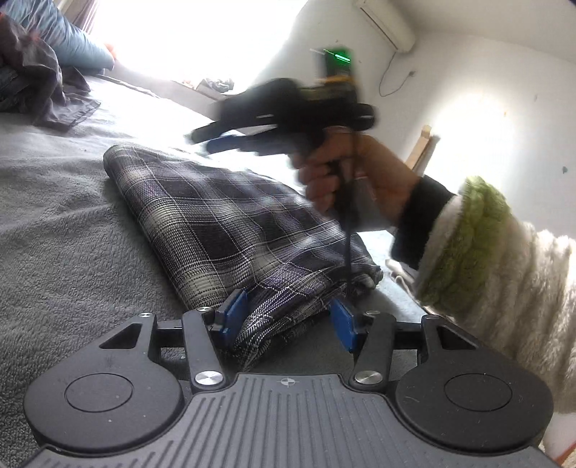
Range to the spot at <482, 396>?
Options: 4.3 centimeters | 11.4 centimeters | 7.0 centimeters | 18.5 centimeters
4.3 centimeters
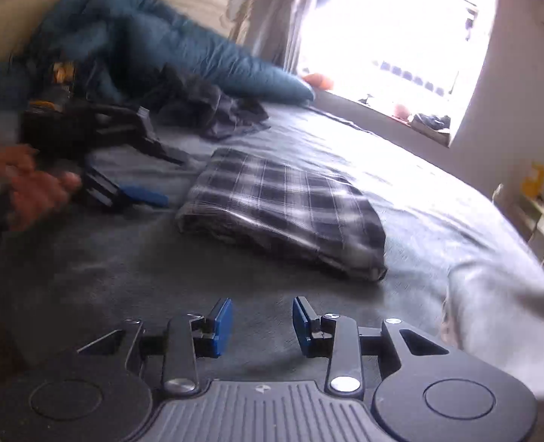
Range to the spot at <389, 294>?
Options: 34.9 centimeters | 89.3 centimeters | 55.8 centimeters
34.9 centimeters
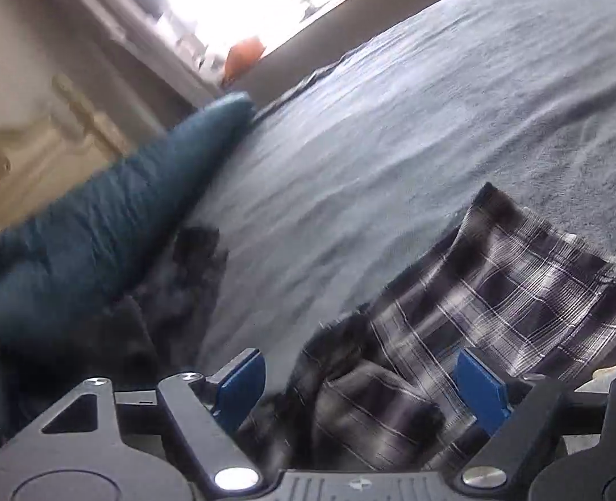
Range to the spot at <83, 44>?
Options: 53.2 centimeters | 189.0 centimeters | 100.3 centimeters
189.0 centimeters
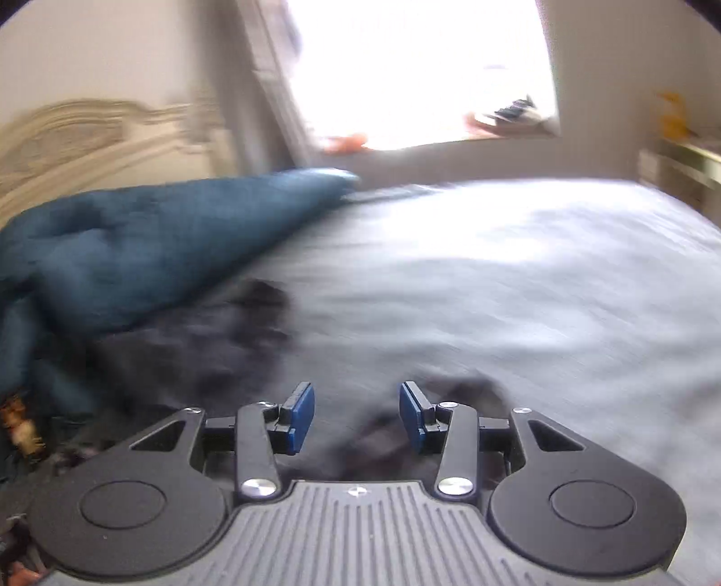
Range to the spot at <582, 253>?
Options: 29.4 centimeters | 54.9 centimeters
54.9 centimeters
